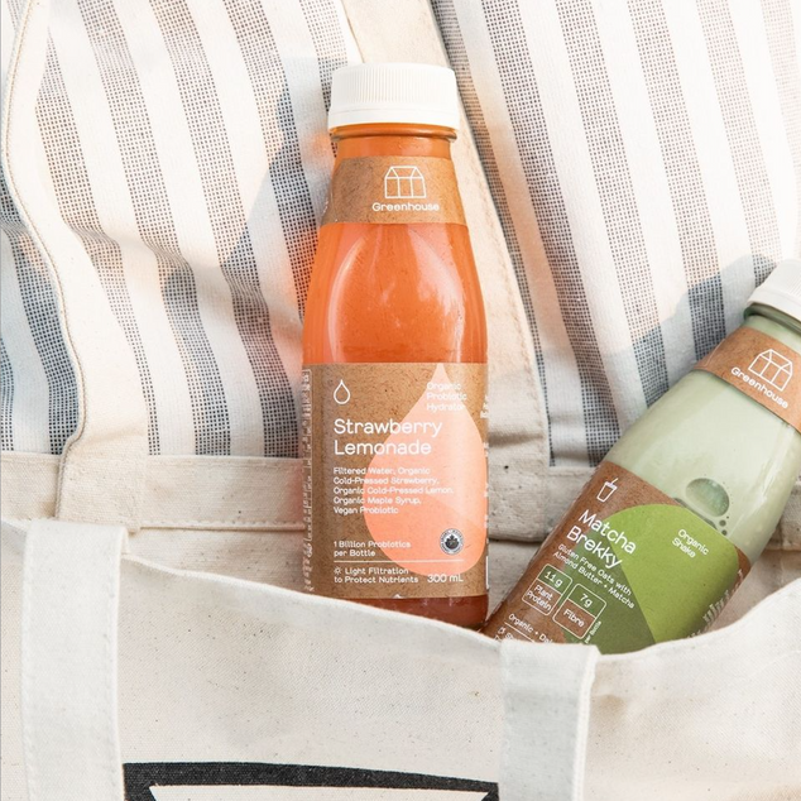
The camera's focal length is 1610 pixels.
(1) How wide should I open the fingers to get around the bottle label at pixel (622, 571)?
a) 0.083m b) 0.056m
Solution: b)
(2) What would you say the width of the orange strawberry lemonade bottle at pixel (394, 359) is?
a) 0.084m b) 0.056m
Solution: b)
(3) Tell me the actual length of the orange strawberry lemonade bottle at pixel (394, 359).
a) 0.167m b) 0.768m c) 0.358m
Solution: a)
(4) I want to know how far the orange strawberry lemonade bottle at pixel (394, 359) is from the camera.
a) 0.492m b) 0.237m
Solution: a)
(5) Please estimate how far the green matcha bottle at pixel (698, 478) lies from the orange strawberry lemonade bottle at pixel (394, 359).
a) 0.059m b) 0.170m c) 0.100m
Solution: c)
